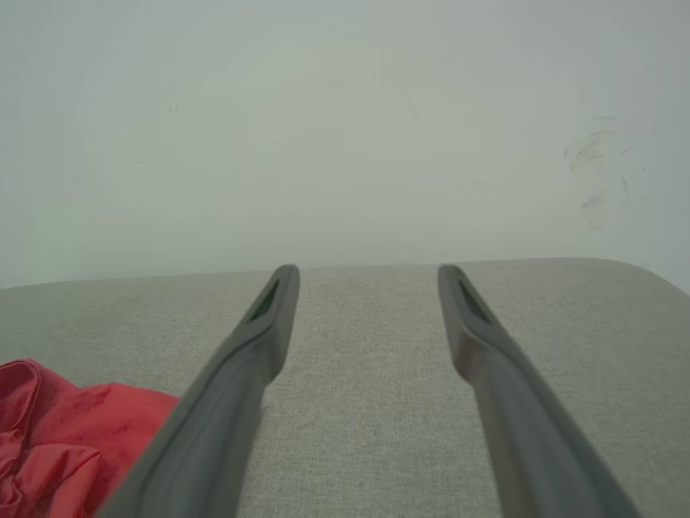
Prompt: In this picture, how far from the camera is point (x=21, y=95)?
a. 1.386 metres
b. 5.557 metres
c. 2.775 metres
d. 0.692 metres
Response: d

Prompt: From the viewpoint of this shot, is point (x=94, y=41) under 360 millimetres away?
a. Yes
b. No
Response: b

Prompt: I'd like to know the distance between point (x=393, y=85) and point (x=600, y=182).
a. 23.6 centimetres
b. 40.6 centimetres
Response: b

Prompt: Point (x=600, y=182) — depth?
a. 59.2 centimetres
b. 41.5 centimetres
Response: a

